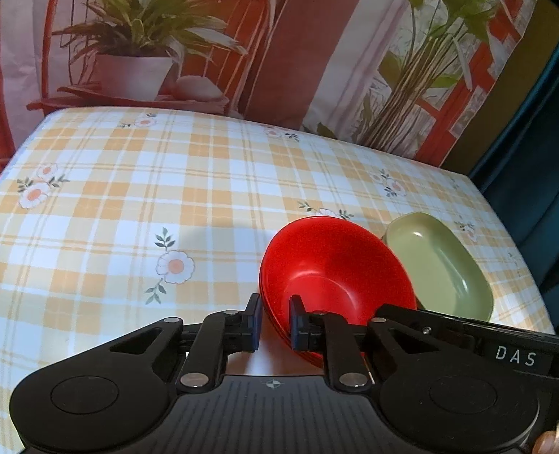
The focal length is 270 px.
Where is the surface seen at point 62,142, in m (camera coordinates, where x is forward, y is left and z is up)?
(0.249, 0.275, 0.112)

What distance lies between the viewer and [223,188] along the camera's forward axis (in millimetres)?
280

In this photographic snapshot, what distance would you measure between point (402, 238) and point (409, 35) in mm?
388

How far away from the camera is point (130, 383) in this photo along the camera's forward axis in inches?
2.01

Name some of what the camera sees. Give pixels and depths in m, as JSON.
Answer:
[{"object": "checked tabletop", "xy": [135, 195], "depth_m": 0.237}]

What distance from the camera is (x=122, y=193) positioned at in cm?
23.3

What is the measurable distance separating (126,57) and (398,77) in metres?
0.499

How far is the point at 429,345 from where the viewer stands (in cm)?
7.2

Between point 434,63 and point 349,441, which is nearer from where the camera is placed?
point 349,441

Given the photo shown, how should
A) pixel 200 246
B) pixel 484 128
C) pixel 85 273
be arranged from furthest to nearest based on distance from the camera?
pixel 484 128, pixel 200 246, pixel 85 273

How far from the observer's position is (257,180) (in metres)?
0.305

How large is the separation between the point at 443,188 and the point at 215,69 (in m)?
0.494

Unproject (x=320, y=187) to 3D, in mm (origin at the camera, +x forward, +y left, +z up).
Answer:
(337, -51, 50)

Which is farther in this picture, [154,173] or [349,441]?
[154,173]

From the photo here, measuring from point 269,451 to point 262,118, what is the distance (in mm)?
525

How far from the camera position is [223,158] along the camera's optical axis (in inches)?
12.38

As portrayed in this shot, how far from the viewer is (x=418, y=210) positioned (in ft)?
1.263

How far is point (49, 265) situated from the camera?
0.161 m
